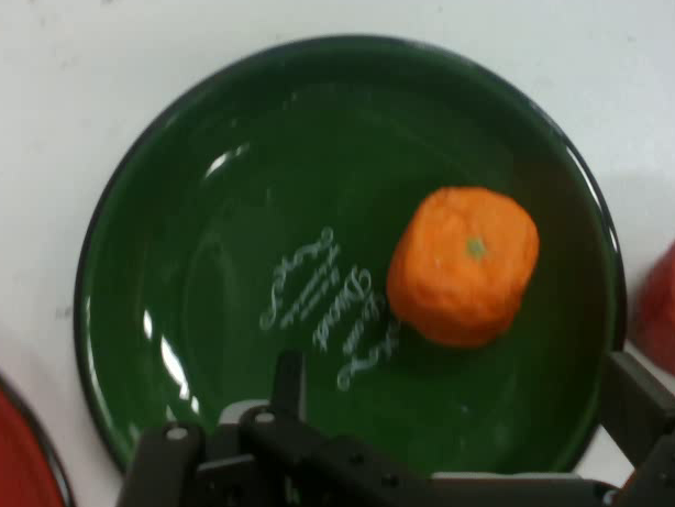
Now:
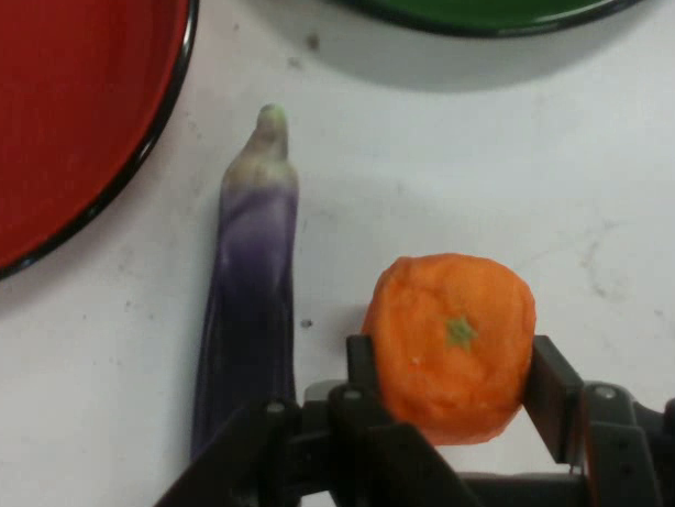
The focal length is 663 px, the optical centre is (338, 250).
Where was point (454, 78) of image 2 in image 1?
out of view
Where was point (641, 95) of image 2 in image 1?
out of view
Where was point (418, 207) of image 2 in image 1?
out of view
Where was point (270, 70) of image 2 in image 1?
out of view
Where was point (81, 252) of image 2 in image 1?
out of view
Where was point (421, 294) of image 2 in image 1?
moved
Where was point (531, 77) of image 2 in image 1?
out of view
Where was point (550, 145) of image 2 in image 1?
out of view
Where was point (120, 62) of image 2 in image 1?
out of view
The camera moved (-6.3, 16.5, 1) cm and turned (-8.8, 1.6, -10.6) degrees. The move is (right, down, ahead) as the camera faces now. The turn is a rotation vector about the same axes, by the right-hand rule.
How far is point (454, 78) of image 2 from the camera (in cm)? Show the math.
Match in image 1: out of view, so can't triangulate
Depth by eye ≈ 27.5 cm
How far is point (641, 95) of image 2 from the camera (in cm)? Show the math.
Match in image 1: out of view, so can't triangulate
Depth by eye ≈ 27.0 cm
